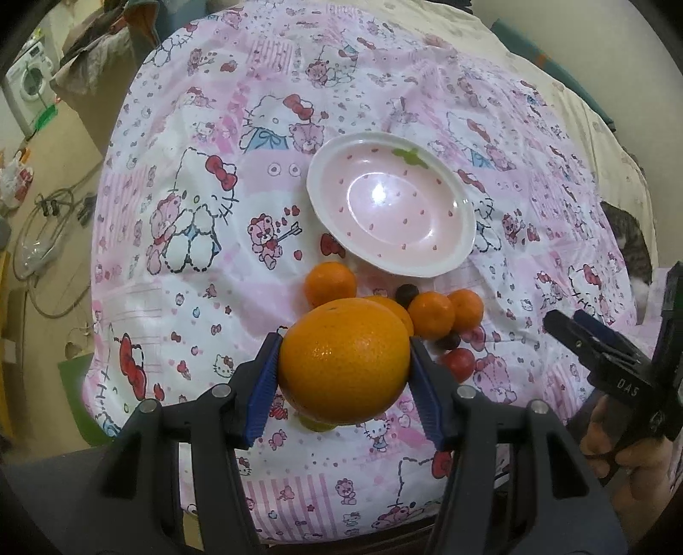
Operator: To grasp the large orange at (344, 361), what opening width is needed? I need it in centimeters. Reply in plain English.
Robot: The large orange at (344, 361) is roughly 5.3 centimeters across.
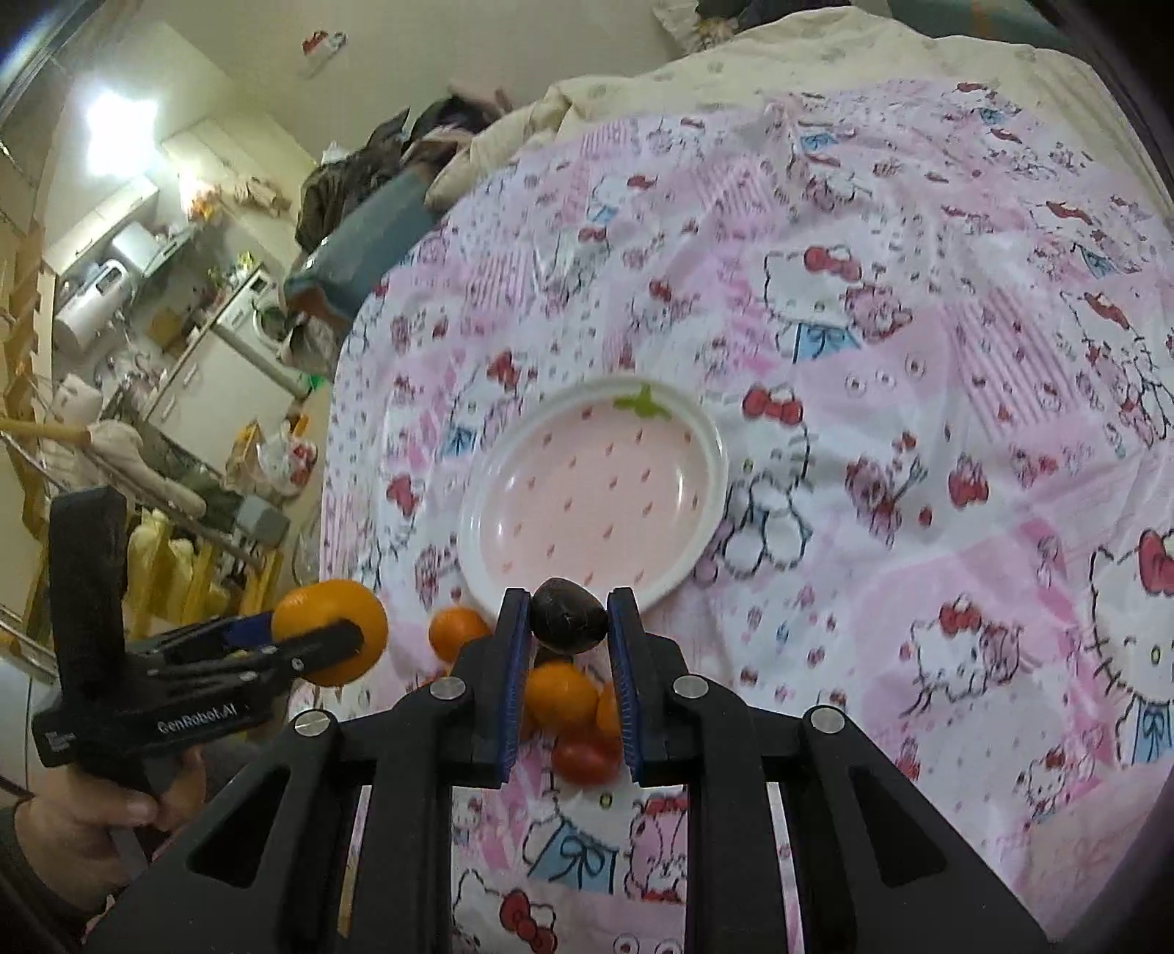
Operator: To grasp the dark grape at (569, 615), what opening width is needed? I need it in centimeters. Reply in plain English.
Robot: The dark grape at (569, 615) is roughly 2.1 centimeters across.
